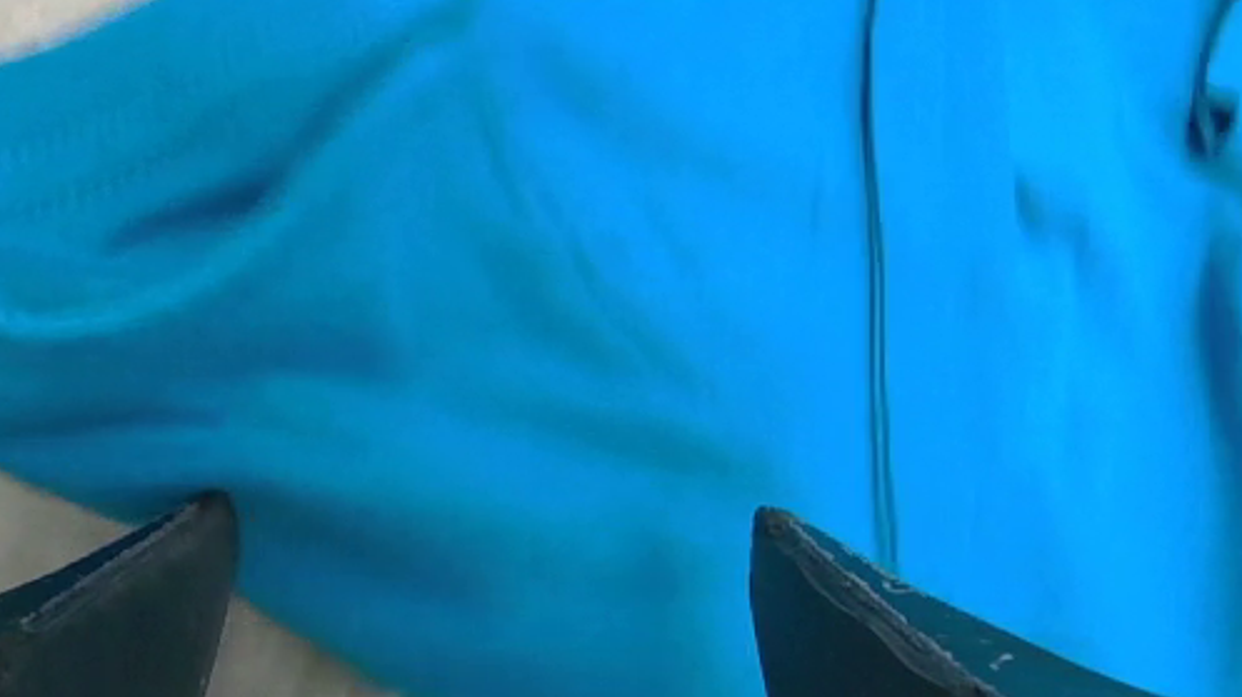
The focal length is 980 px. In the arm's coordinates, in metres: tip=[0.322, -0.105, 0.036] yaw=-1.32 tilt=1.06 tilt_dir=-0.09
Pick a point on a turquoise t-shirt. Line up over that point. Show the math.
Turquoise t-shirt: pixel (648, 171)
Where the gripper would land: (432, 520)
Gap right in the picture ~ 0.046 m
Gap up in the picture ~ 0.069 m
Picture right, in the arm's axes = (cos(yaw), sin(yaw)) = (cos(-1.32), sin(-1.32)) = (0.248, -0.969)
Picture up, in the arm's axes = (-sin(yaw), cos(yaw)) = (0.969, 0.248)
Move = gap right * picture right + gap up * picture up = 0.046 * (0.248, -0.969) + 0.069 * (0.969, 0.248) = (0.078, -0.027) m
New position = tip + move = (0.322, -0.105) + (0.078, -0.027) = (0.400, -0.132) m
Distance to move = sqrt(0.078**2 + (-0.027)**2) = 0.083 m
Already lined up (within 0.02 m)? 0.083 >= 0.02, so no
